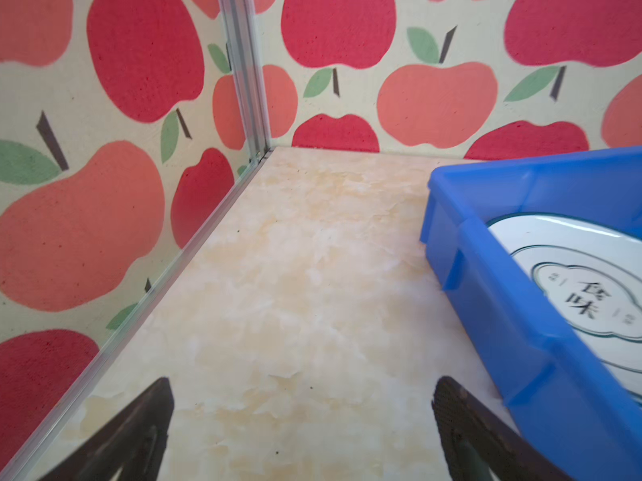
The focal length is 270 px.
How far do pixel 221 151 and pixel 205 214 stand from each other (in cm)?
11.1

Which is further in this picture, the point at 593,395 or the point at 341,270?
the point at 341,270

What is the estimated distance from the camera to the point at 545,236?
28.6 centimetres

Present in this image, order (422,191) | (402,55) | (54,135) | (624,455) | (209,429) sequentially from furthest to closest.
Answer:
(402,55)
(422,191)
(54,135)
(209,429)
(624,455)

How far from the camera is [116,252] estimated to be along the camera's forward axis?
29.5cm

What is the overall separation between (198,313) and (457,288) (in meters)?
0.254

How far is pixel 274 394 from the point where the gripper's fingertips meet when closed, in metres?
0.144

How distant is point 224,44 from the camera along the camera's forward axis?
44.1cm

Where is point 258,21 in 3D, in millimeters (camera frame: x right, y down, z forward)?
(-109, -355, 453)

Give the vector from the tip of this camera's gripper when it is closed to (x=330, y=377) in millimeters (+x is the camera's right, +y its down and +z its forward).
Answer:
(14, 57, 131)

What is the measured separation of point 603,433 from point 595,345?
0.304 feet

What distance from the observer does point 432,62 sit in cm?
44.0

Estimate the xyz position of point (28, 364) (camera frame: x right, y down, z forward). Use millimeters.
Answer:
(-261, 104, 226)

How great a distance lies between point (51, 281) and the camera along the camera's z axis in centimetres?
23.5

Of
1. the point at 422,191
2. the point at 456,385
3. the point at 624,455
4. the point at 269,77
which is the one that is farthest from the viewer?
the point at 269,77

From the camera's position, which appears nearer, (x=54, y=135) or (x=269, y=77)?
(x=54, y=135)

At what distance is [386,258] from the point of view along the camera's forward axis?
318 mm

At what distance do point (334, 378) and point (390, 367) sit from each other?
0.158ft

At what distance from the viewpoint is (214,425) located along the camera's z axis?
202 mm

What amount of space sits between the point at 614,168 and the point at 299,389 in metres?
0.361

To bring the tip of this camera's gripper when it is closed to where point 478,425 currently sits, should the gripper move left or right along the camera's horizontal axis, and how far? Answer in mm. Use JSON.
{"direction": "right", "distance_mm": 48}

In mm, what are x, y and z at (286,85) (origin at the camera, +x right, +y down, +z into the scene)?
(-68, -278, 508)

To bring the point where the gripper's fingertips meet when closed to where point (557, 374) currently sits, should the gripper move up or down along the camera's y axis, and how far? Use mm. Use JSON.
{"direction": "down", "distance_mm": 20}

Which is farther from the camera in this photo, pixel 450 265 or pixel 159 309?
pixel 159 309

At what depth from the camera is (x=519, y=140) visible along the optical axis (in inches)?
18.94

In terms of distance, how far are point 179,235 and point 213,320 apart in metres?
0.185

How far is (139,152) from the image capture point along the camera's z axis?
307 mm
